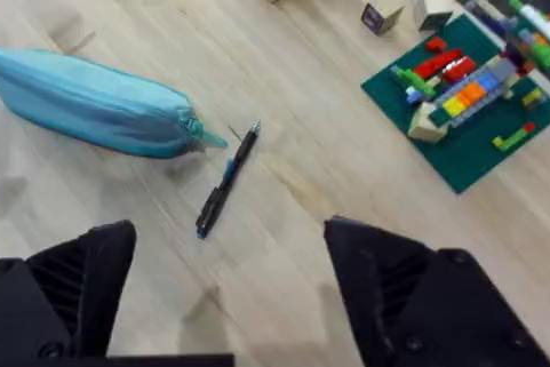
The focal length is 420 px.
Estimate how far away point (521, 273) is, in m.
0.423
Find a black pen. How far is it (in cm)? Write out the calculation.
Pixel: (218, 196)
Edges: (198, 237), (255, 123)
Apparent span = √((255 − 198)² + (237 − 123)²) = 127 px
Physical span ≈ 14.0 cm
Distance = focal length × physical span ÷ apparent span = 420 × 14.0 ÷ 127 = 46.3 cm
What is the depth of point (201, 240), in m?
0.441
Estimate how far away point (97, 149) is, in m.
0.470
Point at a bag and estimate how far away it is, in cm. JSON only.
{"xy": [87, 101], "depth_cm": 39.2}
